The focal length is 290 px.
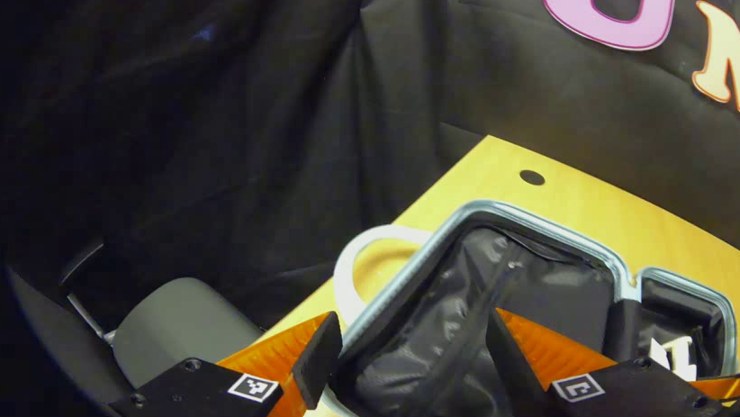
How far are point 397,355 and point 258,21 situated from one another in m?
0.715

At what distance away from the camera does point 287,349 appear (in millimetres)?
105

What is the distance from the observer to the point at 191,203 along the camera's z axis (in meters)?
0.594

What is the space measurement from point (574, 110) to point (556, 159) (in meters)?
0.156

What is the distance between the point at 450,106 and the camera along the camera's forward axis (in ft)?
2.262

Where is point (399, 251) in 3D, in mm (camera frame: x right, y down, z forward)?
(35, 61, 351)

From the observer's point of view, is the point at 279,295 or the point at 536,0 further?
the point at 279,295

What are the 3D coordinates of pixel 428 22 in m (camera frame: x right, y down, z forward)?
(0.123, -0.514, 0.556)

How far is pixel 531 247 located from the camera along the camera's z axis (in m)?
0.304

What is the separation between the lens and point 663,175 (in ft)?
1.320

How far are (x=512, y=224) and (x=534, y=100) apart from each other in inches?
16.52

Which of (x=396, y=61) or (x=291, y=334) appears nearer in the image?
(x=291, y=334)

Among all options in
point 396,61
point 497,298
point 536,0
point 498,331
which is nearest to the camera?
point 498,331

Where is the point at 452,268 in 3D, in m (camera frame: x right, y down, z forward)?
(0.086, 0.074, 0.290)

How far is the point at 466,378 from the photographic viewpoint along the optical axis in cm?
19.5

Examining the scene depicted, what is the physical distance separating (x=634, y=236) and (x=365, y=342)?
51.3 cm

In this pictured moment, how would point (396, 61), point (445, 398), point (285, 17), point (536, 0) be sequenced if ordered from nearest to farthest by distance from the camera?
point (445, 398), point (536, 0), point (285, 17), point (396, 61)

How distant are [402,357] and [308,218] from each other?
0.660 metres

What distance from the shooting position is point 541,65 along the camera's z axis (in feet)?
1.533

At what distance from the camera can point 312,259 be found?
0.903 metres

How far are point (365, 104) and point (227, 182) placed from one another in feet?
1.464

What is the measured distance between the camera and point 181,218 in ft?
1.933

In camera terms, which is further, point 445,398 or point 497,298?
point 497,298
